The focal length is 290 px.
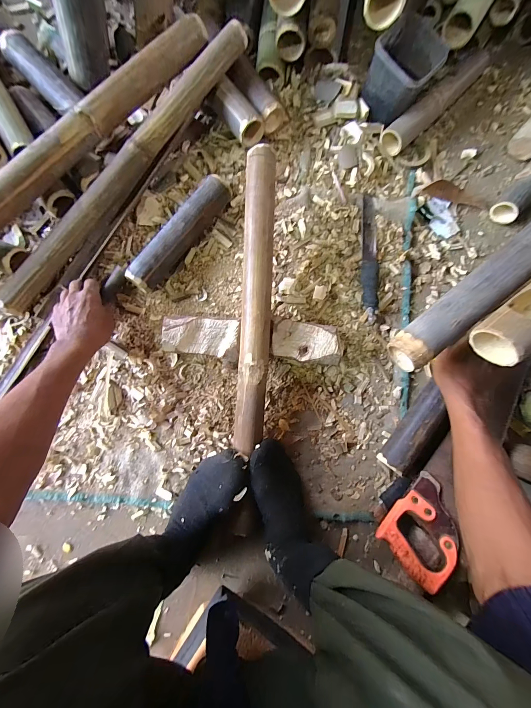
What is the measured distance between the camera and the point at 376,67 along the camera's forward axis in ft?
1.75

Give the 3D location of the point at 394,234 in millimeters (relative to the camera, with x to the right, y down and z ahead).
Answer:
(273, -254, 605)

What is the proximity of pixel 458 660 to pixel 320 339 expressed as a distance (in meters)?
0.41

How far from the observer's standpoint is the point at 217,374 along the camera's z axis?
56.7 centimetres

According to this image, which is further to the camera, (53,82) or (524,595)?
(53,82)

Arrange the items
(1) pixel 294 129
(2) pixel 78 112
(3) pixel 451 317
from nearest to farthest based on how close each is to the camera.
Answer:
(3) pixel 451 317
(2) pixel 78 112
(1) pixel 294 129

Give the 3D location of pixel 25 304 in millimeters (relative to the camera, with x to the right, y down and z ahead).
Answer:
(-442, -91, 526)

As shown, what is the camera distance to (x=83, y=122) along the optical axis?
474mm

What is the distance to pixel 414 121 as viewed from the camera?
1.929 ft

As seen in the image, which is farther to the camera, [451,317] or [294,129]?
[294,129]

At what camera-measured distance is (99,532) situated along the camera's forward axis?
0.52 metres

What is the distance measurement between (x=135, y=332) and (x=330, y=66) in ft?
2.18

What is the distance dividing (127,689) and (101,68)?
878 mm

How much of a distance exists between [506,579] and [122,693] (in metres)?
0.35

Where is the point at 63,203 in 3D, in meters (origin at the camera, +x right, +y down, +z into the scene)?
(-0.386, -0.288, 0.545)

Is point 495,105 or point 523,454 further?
point 495,105

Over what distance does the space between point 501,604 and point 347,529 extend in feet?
0.98

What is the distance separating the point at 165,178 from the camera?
1.917ft

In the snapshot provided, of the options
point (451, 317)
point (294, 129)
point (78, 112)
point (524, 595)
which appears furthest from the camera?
point (294, 129)

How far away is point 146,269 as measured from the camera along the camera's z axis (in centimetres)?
51.9

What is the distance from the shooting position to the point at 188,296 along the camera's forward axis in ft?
1.89

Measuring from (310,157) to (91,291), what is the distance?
1.699ft

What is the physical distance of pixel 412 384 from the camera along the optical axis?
23.15 inches
